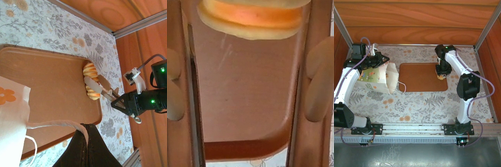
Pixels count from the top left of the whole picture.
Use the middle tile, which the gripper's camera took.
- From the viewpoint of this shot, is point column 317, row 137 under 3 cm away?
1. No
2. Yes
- 1
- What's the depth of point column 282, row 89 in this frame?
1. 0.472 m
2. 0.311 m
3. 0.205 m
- 3
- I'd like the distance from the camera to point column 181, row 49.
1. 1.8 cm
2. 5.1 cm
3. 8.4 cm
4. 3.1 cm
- 3
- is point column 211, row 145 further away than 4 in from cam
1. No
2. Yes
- 2
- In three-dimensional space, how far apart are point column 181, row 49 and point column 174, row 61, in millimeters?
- 6 mm
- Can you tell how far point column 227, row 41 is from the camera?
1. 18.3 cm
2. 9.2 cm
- 1
